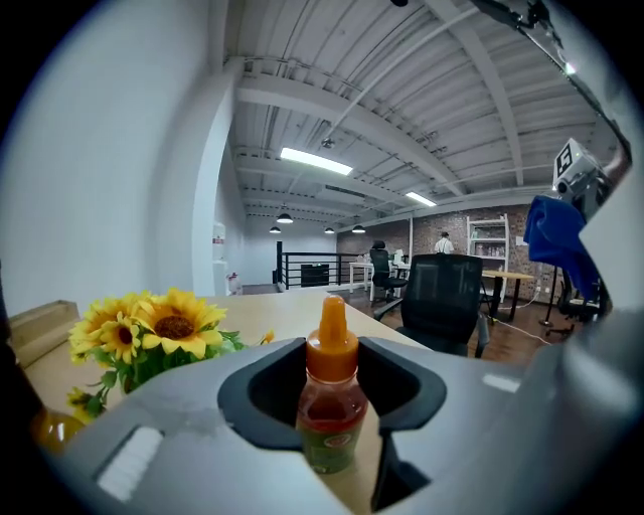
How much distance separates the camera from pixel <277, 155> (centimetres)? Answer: Roughly 268.3 centimetres from the viewpoint.
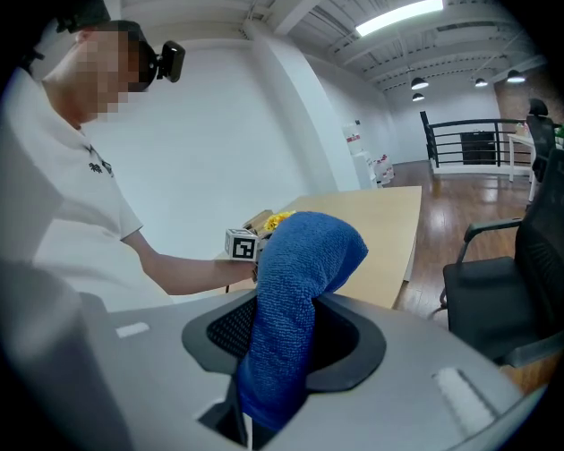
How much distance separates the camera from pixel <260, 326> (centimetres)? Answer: Roughly 8.2 centimetres from the viewpoint.
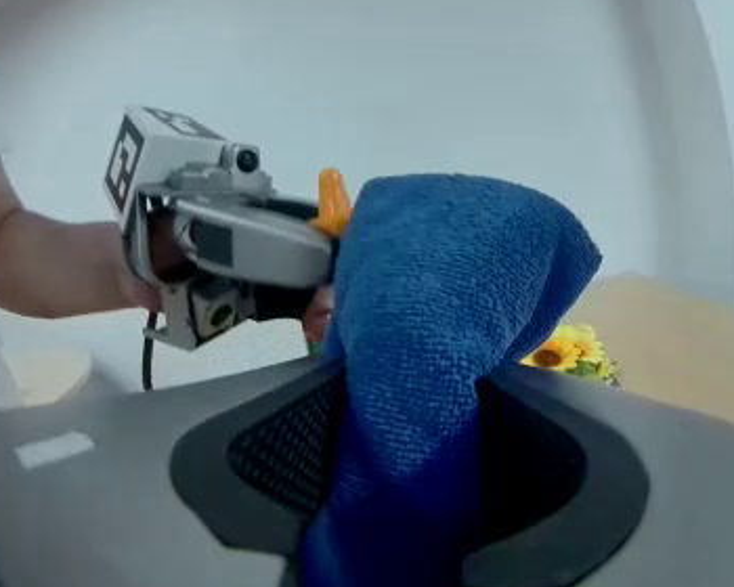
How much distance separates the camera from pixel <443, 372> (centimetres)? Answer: Roughly 8.9 centimetres from the viewpoint.
